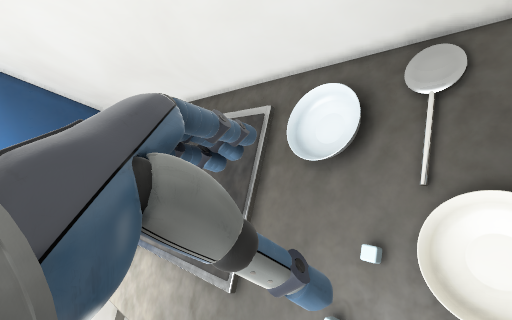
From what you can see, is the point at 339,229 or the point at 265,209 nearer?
the point at 339,229

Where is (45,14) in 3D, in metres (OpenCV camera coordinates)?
(-0.574, -0.397, 0.777)

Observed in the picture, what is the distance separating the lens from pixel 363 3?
516 millimetres

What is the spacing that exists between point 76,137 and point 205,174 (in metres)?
0.04

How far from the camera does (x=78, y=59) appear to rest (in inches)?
40.03

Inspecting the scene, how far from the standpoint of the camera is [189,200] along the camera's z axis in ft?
0.26

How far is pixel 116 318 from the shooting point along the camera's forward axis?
8.416ft

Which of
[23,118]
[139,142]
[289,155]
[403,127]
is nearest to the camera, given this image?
[139,142]

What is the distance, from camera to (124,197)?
0.07 m

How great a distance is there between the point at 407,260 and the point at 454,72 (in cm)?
33.3

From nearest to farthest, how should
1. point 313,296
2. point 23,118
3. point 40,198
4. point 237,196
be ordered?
point 40,198 < point 313,296 < point 237,196 < point 23,118

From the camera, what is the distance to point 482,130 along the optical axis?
0.46 metres

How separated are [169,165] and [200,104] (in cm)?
106.4

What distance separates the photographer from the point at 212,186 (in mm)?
87

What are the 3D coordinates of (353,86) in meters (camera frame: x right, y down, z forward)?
(0.222, -0.167, 0.648)

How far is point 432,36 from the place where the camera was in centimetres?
55.8

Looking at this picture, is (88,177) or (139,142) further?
(139,142)

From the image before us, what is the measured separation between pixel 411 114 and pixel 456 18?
179 millimetres

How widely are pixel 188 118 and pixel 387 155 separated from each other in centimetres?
50.7

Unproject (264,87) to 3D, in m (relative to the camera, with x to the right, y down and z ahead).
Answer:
(0.026, -0.220, 0.866)

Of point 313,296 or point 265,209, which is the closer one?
point 313,296

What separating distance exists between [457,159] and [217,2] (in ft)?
1.77

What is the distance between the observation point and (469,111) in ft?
1.56
